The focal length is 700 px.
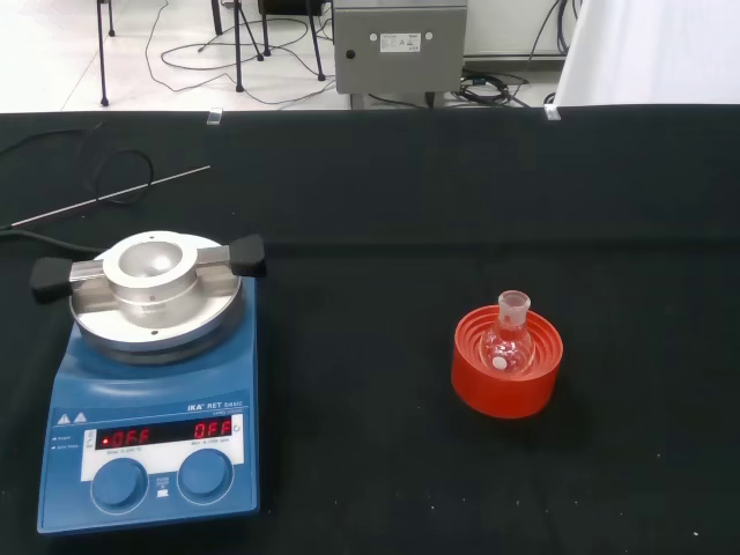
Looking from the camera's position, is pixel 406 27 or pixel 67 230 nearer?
pixel 67 230

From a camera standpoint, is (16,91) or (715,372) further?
(16,91)

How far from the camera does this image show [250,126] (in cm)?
101.4

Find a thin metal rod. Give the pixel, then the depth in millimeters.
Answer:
[110, 197], 875 millimeters

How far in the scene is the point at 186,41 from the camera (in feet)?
9.36

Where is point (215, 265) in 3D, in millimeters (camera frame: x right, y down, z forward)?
(-136, -11, 613)

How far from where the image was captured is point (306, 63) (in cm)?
271.3

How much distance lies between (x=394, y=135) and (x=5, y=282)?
1.732 feet

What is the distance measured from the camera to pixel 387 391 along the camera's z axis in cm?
64.5

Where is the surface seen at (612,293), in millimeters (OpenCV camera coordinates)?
(252, 15, 748)

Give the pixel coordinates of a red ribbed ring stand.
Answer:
[505, 397]

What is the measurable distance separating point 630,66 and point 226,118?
0.94 m

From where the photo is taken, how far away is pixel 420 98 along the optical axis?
233.3 cm

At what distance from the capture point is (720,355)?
0.68 meters

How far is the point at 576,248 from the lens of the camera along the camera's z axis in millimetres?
807

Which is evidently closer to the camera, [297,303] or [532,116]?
[297,303]

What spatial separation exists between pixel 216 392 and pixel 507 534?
254mm

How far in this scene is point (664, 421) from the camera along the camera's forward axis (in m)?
0.62

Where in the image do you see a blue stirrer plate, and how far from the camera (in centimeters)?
[154,407], 56.9 centimeters

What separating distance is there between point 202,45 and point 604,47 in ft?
5.71

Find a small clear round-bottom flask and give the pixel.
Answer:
[508,342]
